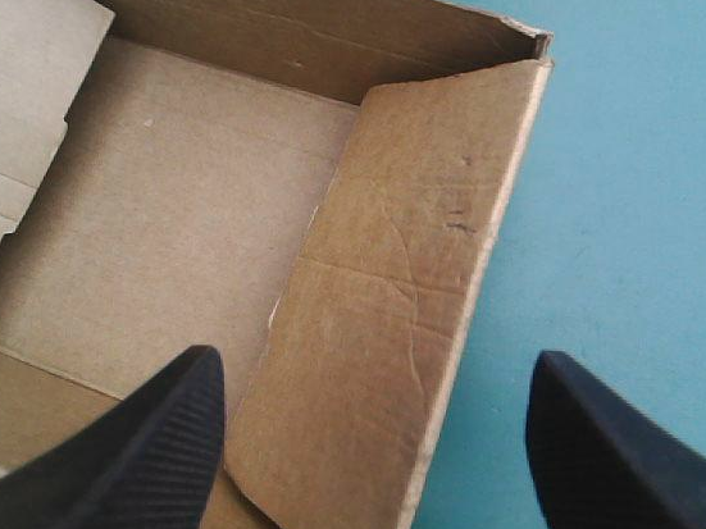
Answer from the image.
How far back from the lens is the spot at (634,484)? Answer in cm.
The spot at (634,484) appears at a camera distance of 7.9 cm.
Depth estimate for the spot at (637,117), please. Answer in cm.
Measured from the camera, the spot at (637,117) is 30.3 cm away.
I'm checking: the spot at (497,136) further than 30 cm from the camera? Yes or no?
No.
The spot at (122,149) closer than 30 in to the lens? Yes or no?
Yes.
